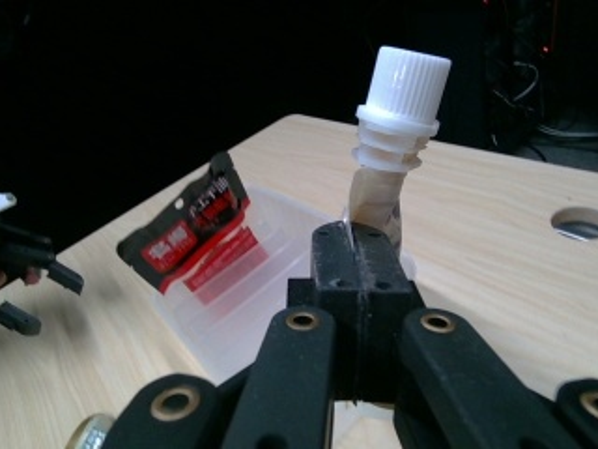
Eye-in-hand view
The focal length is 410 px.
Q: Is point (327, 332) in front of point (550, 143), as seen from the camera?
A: yes
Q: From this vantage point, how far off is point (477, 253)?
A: 0.37 m
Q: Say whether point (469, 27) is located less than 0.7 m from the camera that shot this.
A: no
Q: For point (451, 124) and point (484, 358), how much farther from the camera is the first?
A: 1.41 m
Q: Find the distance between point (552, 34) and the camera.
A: 1.38 m
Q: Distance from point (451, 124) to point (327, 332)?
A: 1.56 m
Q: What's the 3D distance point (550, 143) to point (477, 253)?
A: 1.41 m
